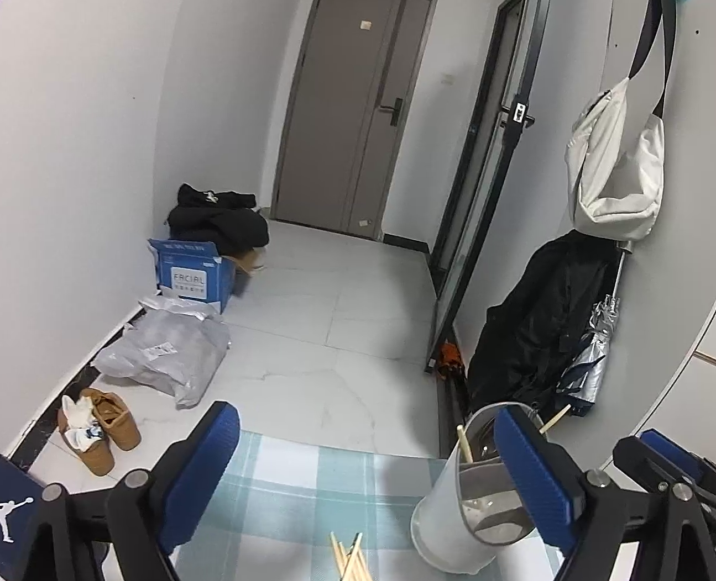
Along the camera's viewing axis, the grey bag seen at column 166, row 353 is 34.0 inches out.
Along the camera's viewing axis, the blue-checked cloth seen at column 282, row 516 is 11.9 inches out.
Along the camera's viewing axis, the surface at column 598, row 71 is 22.3 inches out.
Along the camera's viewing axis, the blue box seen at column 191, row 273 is 47.8 inches out.
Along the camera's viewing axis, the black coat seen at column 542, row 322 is 20.9 inches out.
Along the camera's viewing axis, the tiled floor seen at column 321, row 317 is 58.4 inches out.
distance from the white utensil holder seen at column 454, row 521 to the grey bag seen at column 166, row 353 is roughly 35.2 inches
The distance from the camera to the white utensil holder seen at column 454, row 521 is 9.2 inches.
